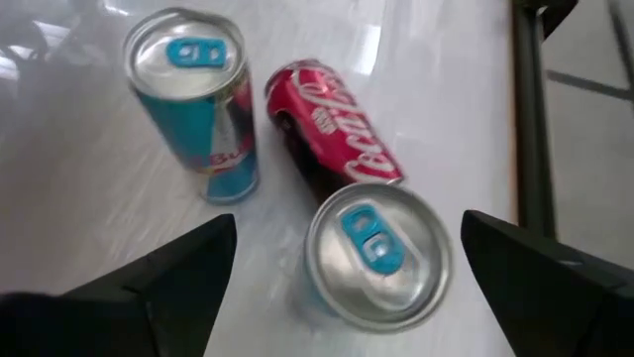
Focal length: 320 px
<question>What depth would a depth sensor at the camera report for the red can @ (342,157) in cm?</question>
<answer>20.4 cm, roughly.</answer>
<question>How much jaw opening does the silver can @ (374,262) require in cm?</question>
<answer>About 5.2 cm, judging by the image.</answer>
<question>I'd like to know which is nearer the camera: the silver can @ (374,262) or the slim silver-and-blue can @ (185,56).</question>
<answer>The silver can is closest.</answer>
